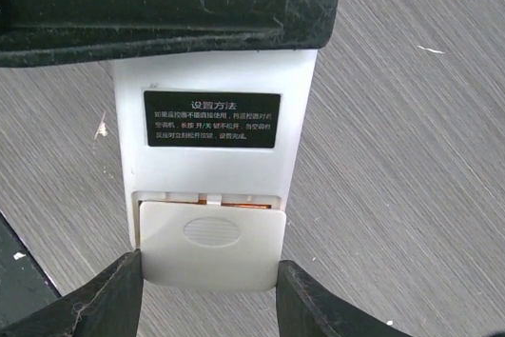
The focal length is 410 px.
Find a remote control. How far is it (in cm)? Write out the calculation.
Position in the image: (211, 172)
Edge pixels: (123, 174), (293, 170)
Size in pixels = √((293 - 123)² + (174 - 170)²) = 170 px
Real size ≈ 5.2 cm
Depth = focal length × real size / size in pixels = 410 × 5.2 / 170 = 12.5 cm
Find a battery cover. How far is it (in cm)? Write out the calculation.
Position in the image: (211, 242)
Edge pixels: (140, 243), (280, 251)
Size in pixels = √((280 - 140)² + (251 - 243)²) = 140 px
Real size ≈ 4.8 cm
Depth = focal length × real size / size in pixels = 410 × 4.8 / 140 = 14.1 cm
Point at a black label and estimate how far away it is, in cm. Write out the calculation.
Position in the image: (211, 119)
Edge pixels: (146, 118), (277, 121)
Size in pixels = √((277 - 146)² + (121 - 118)²) = 131 px
Real size ≈ 3.6 cm
Depth = focal length × real size / size in pixels = 410 × 3.6 / 131 = 11.3 cm
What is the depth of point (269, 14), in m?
0.088
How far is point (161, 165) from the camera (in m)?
0.123
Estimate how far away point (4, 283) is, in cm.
30.5
